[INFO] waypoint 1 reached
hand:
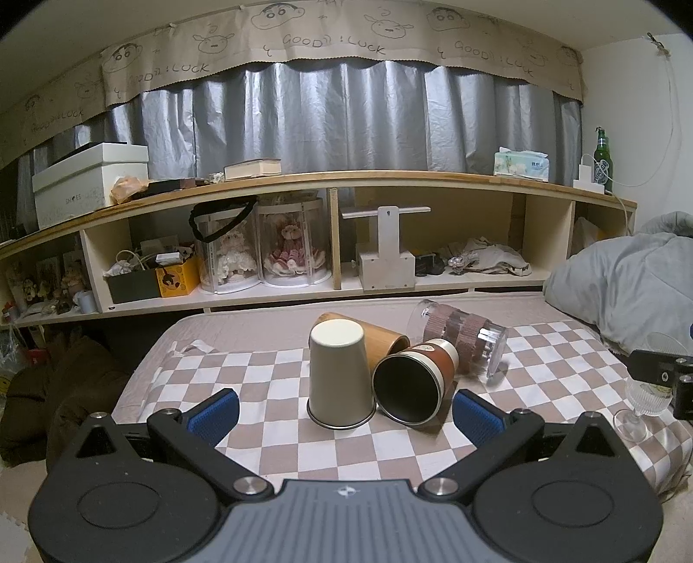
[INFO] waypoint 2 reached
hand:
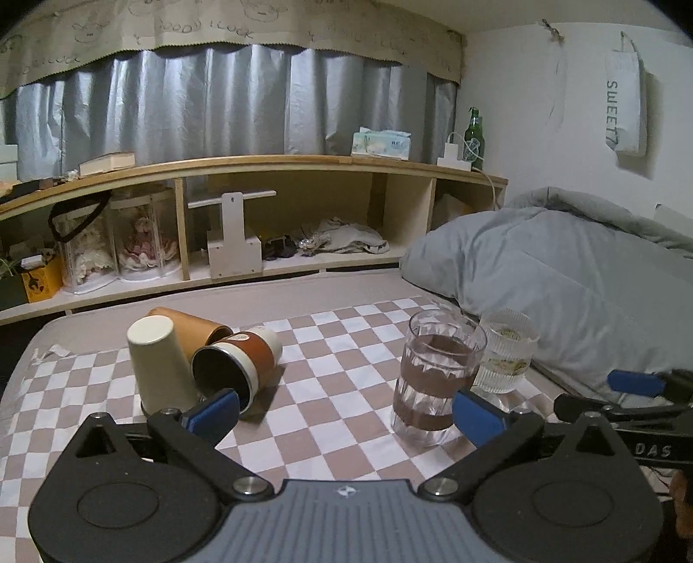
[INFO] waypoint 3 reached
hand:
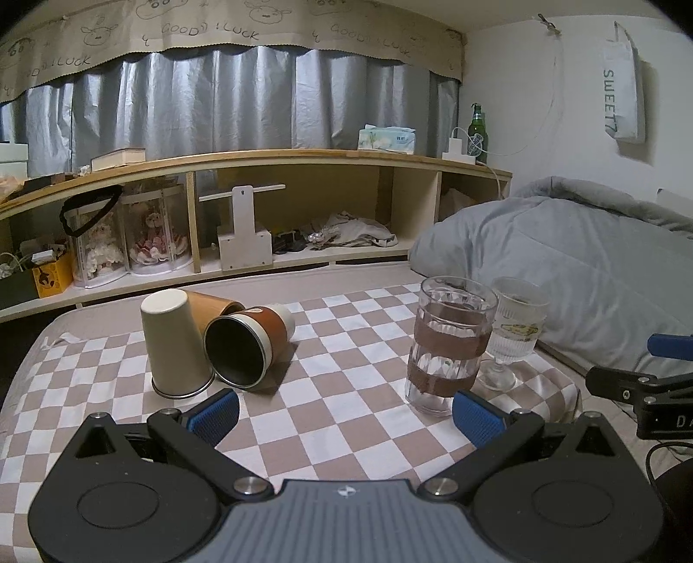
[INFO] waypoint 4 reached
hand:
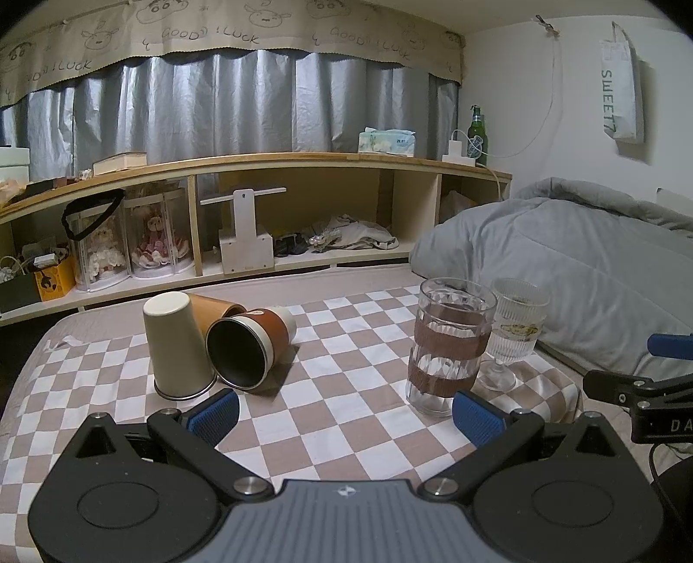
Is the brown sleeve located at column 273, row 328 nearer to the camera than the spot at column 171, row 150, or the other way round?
brown sleeve located at column 273, row 328
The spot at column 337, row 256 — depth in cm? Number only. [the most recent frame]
88.4
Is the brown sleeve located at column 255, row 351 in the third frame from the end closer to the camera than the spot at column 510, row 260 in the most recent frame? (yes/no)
yes
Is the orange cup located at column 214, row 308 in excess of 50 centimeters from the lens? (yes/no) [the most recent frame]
no
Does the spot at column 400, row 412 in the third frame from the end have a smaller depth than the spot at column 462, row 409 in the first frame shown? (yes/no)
no
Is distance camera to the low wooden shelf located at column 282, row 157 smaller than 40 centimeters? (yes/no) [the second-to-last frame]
no
